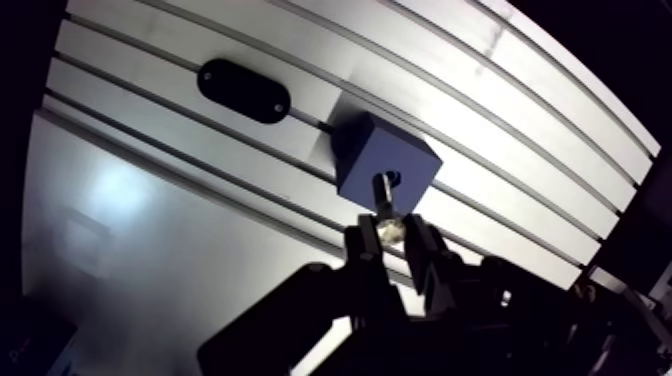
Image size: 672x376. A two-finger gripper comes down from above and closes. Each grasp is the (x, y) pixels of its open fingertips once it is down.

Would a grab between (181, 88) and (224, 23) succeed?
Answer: No

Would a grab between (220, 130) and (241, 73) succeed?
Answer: No

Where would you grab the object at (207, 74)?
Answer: [[233, 117], [257, 61]]

